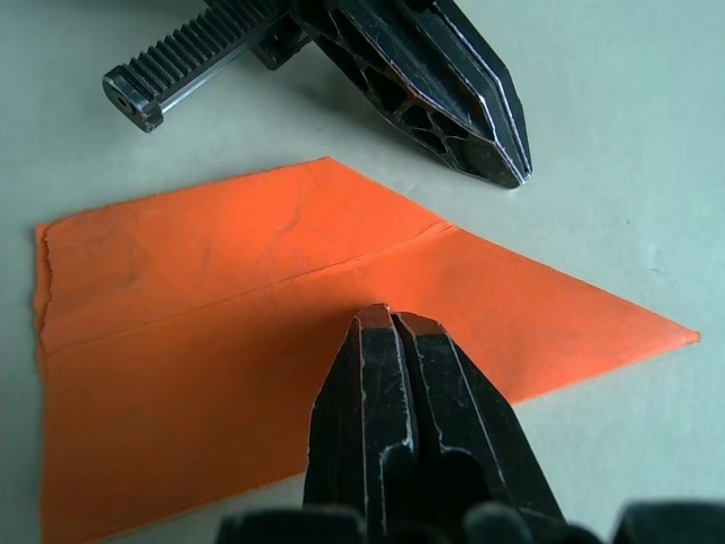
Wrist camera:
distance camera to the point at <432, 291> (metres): 0.110
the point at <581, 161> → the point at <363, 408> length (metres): 0.105
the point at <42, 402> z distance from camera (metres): 0.099
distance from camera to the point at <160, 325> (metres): 0.104
